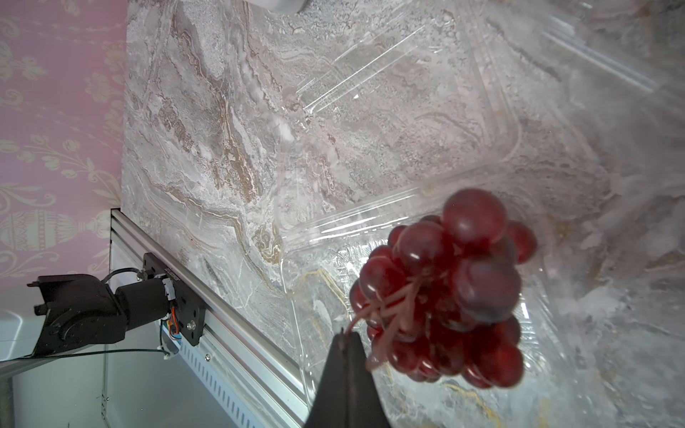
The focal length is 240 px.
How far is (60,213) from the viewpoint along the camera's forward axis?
0.499 m

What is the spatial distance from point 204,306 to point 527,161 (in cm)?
41.9

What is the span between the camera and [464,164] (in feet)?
0.553

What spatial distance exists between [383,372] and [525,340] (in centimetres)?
11.2

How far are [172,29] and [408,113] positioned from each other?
40.8cm

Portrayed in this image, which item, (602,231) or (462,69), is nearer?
(602,231)

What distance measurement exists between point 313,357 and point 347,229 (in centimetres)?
13.6

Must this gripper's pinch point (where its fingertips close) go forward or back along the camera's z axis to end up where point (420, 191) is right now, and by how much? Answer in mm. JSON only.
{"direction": "forward", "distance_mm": 91}

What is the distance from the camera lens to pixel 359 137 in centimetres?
21.1

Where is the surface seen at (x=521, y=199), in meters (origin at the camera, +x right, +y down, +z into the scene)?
(0.114, -0.006, 0.153)

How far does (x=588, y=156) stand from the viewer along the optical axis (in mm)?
136

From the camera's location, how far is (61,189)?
489 millimetres

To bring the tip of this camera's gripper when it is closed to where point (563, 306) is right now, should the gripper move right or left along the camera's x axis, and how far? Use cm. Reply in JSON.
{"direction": "right", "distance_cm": 13.2}

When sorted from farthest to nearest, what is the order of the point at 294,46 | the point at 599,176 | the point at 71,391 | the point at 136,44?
the point at 71,391, the point at 136,44, the point at 294,46, the point at 599,176

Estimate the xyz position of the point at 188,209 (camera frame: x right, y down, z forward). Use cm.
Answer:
(-23.9, -0.1, 37.2)

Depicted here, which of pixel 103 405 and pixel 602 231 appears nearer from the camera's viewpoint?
pixel 602 231

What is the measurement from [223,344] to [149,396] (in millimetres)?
323

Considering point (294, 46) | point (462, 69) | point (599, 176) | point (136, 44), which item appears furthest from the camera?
point (136, 44)

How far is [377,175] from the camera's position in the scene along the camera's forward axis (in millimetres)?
204

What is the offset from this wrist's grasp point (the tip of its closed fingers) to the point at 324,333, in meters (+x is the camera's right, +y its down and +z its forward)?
(-0.018, 0.065, 0.148)

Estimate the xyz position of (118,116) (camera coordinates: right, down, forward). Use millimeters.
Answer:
(-494, -193, 528)

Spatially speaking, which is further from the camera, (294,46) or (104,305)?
(104,305)

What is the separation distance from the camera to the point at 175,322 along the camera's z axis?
1.271 ft

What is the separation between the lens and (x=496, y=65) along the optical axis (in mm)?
156

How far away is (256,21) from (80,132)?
49.2 cm

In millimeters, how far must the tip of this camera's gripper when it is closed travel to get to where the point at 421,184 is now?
128

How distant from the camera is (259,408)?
0.304 m
